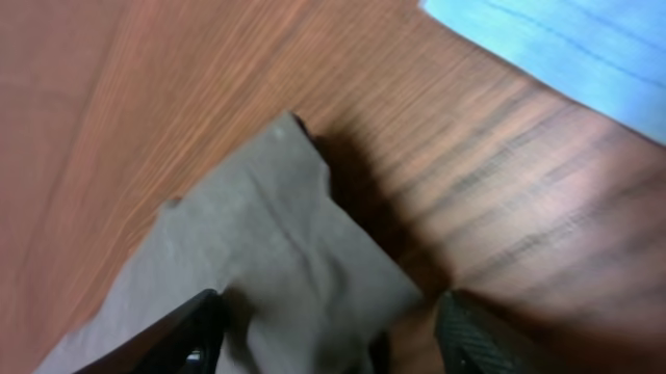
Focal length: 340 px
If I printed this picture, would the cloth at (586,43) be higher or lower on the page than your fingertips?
The cloth at (586,43) is higher in the picture.
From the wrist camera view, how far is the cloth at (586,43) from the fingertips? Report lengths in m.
I estimate 0.091m.
